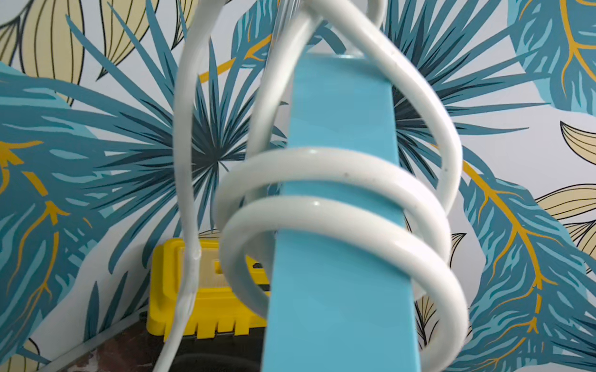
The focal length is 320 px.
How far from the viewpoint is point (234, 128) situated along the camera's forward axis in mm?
728

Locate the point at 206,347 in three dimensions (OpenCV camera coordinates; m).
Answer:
(-0.146, 0.247, 0.522)

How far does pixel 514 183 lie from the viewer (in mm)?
535

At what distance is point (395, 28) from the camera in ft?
1.964

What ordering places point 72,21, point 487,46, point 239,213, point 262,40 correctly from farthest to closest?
point 262,40
point 487,46
point 72,21
point 239,213

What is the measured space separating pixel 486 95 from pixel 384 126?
22.03 inches

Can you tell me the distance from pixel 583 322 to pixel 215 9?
0.750 metres

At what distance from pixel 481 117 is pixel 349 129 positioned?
1.854ft

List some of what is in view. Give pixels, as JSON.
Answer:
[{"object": "white cord", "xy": [326, 218]}]

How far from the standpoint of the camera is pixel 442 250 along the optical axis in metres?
0.076

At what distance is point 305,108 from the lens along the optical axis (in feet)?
0.311

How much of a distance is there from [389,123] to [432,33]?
57.6cm

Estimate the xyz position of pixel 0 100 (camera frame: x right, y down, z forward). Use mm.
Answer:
(-310, -82, 387)

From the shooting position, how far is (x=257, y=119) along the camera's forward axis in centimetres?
9.4

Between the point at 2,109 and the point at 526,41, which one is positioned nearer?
the point at 2,109

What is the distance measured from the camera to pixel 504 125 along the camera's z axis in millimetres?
529

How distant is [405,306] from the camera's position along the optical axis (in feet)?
0.209

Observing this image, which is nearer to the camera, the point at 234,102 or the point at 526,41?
the point at 526,41
